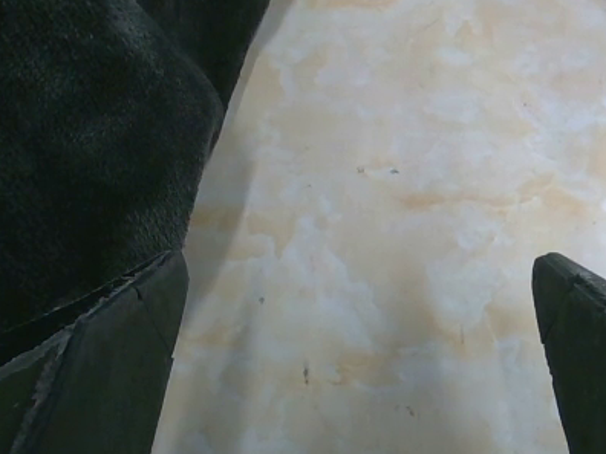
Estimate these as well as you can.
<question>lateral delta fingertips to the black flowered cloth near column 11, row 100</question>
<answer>7.9 centimeters to the left, approximately.</answer>
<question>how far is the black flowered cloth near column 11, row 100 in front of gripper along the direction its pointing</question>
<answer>Close to 2.1 centimeters.</answer>
